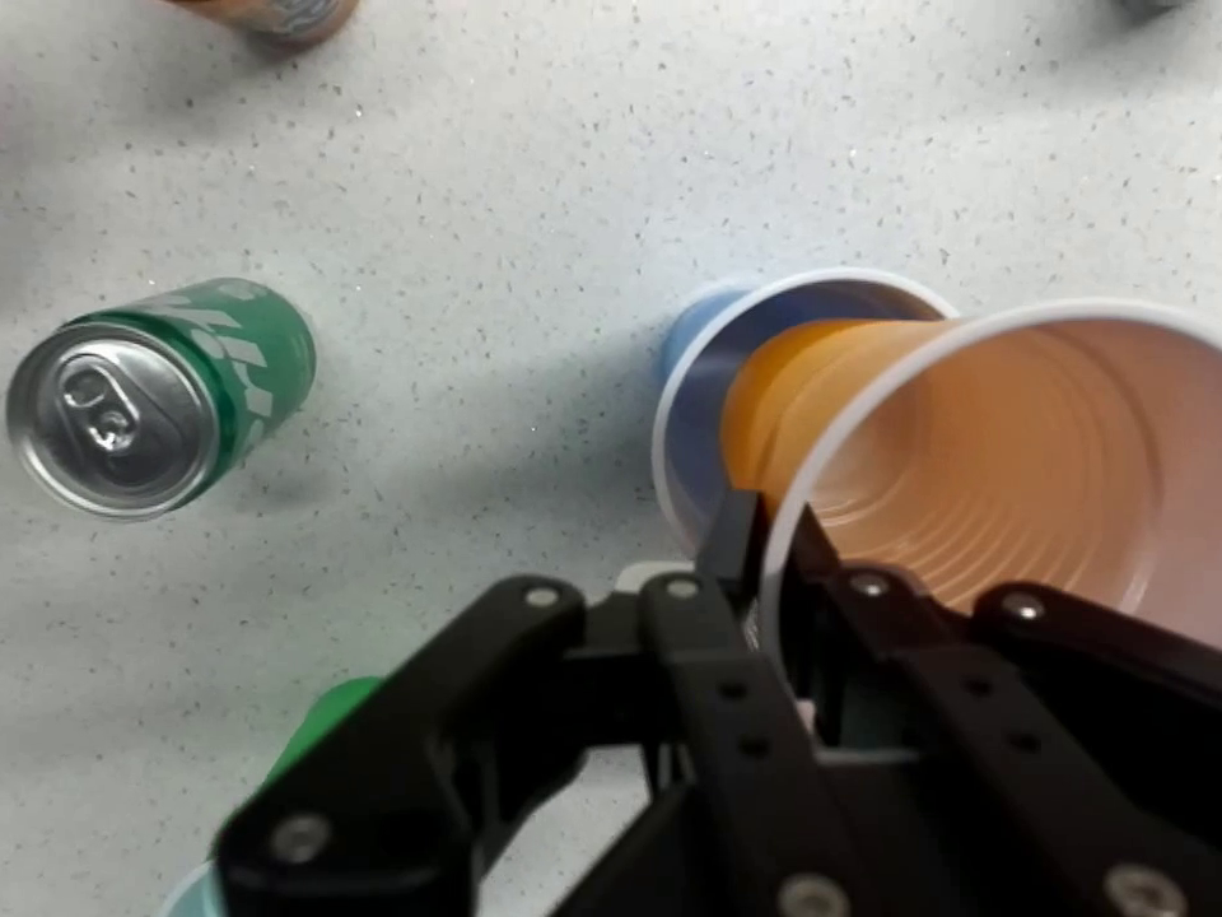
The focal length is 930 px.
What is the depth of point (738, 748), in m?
0.09
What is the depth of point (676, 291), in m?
0.35
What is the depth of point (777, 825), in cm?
7.7
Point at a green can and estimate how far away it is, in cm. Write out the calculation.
Location: (168, 380)
Edges: (104, 311), (225, 473)
Size in the image = sqrt((225 - 104)^2 + (473 - 311)^2) = 202 px
Actual size: about 5.1 cm
Depth = focal length * actual size / size in the image = 930 * 5.1 / 202 = 23.5 cm
